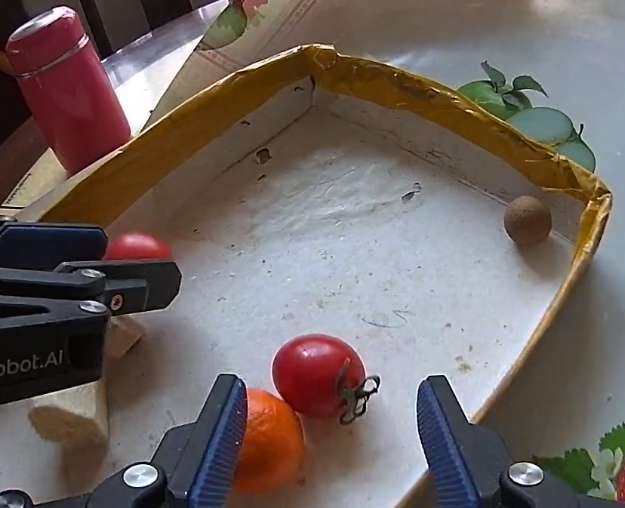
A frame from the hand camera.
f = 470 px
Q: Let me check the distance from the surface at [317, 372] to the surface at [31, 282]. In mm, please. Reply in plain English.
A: Around 92mm.
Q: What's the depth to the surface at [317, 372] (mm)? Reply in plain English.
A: Maybe 148mm.
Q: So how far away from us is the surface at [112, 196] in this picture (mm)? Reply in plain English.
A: Somewhere near 216mm.
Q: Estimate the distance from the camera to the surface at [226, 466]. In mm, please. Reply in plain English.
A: About 94mm.
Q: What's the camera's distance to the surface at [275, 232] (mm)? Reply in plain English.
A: 224mm or so.
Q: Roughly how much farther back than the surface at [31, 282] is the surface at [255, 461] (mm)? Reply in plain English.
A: Around 33mm, I think.
